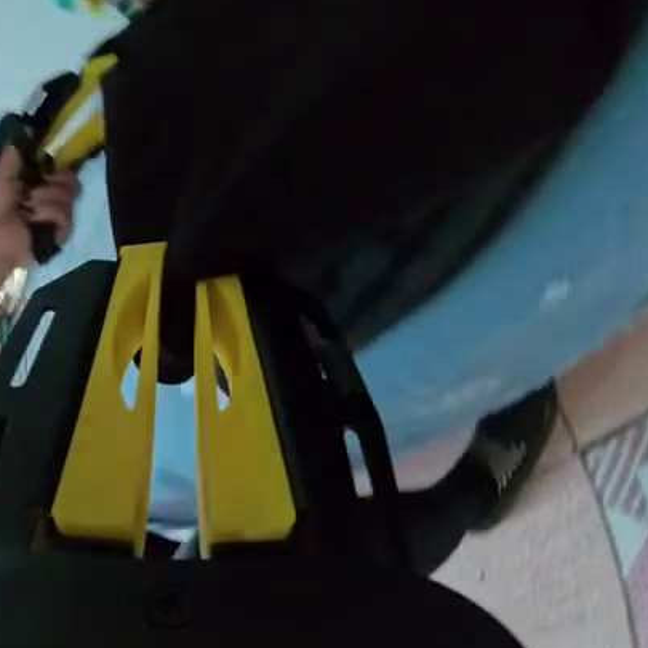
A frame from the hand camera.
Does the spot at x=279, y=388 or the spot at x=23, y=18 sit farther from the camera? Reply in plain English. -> The more distant is the spot at x=23, y=18.
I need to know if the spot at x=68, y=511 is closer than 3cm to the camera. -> nope
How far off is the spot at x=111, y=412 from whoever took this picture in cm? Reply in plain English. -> 7.1cm.
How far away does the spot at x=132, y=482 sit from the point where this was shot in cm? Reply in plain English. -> I'd estimate 6.3cm.
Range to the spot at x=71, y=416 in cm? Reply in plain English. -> I'd estimate 6.8cm.
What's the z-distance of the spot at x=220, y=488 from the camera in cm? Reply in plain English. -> Somewhere near 6.8cm.
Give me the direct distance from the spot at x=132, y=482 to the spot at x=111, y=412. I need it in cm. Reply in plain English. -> Estimated: 1.4cm.
